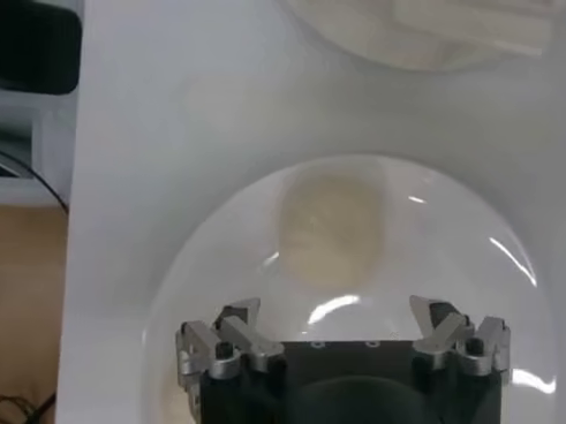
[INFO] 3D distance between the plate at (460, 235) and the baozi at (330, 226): 0.104m
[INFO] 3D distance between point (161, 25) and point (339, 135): 0.161m
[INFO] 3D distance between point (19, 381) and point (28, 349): 0.081m
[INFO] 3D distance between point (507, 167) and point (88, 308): 0.353m
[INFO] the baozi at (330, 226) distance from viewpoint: 0.290m
